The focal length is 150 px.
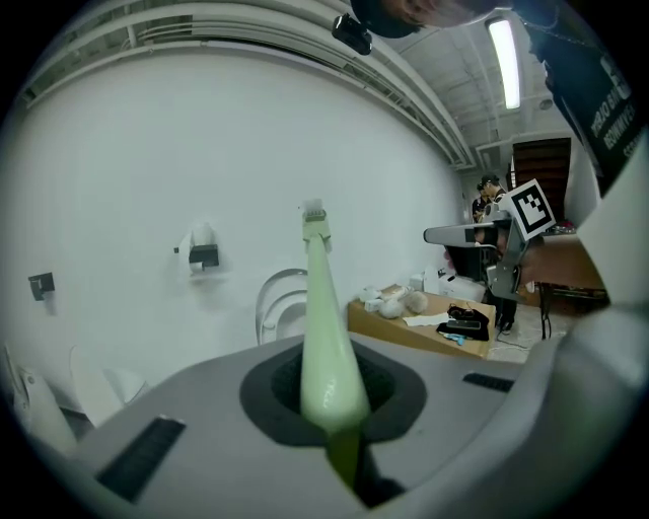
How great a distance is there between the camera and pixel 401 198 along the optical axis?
4.197 feet

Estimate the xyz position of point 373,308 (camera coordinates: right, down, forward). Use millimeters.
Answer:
(273, 290, 842)

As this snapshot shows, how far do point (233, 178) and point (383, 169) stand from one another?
112.9cm

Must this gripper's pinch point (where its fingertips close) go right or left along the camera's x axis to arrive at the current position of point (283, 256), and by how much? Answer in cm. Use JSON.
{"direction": "left", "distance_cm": 22.5}

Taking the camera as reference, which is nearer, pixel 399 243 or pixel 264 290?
pixel 264 290

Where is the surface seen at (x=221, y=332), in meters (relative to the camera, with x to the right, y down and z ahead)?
(-0.501, 0.354, 0.601)

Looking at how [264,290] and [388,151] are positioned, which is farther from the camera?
[388,151]

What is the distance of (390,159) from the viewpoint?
1.199 metres

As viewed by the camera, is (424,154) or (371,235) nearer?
(371,235)

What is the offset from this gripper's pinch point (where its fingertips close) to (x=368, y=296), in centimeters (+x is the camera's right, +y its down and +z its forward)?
(26.0, 18.8, 83.1)

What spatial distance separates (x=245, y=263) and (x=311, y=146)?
0.760 m

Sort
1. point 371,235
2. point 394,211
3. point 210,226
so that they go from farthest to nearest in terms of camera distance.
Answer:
point 394,211 → point 371,235 → point 210,226

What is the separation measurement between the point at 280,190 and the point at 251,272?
1.415ft

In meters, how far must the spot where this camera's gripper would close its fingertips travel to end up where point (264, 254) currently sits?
0.669

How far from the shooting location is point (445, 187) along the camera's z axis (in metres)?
2.083

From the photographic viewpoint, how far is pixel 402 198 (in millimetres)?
1289

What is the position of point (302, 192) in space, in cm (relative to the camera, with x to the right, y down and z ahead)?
(-13.0, -36.3, 78.2)

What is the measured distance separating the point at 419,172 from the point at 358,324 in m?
1.816

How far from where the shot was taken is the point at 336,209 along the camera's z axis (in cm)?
90.0

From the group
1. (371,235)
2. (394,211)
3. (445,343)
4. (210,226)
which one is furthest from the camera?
(394,211)

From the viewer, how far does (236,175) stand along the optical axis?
0.604 meters

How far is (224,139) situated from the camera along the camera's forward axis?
0.545 meters

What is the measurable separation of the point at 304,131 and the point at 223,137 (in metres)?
0.463

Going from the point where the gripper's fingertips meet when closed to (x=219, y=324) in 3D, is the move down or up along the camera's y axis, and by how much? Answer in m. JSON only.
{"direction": "down", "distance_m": 0.257}

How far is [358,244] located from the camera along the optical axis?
1.006 m

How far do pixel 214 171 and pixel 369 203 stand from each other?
96.4 cm

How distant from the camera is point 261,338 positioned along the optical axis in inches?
19.49
